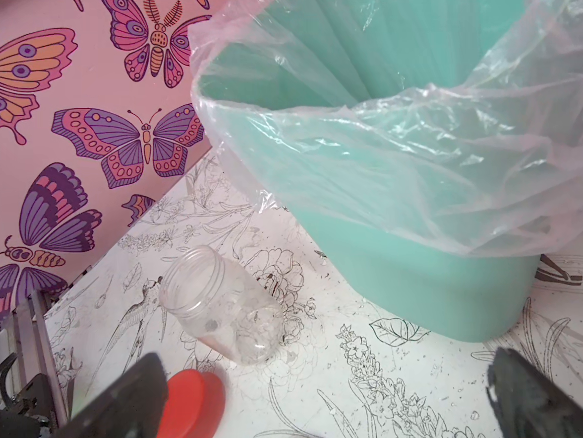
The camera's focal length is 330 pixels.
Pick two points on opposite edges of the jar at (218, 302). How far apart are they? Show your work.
Real size ≈ 13.5 cm
Edge pixels: (175, 261), (271, 354)
Apparent size = sqrt((271 - 175)^2 + (354 - 261)^2) = 134 px
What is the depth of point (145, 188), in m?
0.723
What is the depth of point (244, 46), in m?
0.245
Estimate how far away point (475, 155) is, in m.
0.112
